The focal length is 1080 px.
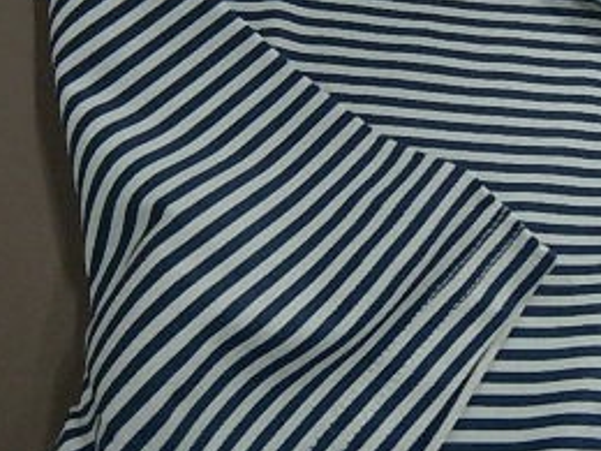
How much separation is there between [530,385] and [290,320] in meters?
0.071

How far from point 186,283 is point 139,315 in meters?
0.013

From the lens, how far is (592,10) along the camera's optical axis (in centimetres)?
34.5

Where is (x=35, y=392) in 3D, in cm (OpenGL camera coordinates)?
(-6.1, -3.9, -26.3)

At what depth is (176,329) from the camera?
0.841ft

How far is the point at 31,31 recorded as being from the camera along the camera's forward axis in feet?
0.974

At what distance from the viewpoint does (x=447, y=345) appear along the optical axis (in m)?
0.286

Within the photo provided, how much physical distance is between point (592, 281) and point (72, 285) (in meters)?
0.144

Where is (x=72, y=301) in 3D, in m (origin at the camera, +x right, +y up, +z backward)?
(-0.055, -0.018, -0.274)

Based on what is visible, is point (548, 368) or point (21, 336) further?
point (548, 368)

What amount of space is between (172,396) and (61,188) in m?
0.067

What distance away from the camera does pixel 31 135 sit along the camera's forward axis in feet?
0.940

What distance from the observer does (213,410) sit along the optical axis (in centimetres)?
25.5

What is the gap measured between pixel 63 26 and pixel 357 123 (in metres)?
0.083

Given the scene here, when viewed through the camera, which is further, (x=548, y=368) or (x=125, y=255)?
(x=548, y=368)

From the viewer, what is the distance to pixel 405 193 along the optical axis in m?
0.298

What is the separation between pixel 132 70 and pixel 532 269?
0.123m

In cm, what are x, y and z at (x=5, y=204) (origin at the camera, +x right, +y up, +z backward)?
(-7.3, 0.6, -27.7)

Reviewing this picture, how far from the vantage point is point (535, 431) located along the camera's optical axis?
286 mm

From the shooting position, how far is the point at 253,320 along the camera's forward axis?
0.265 meters
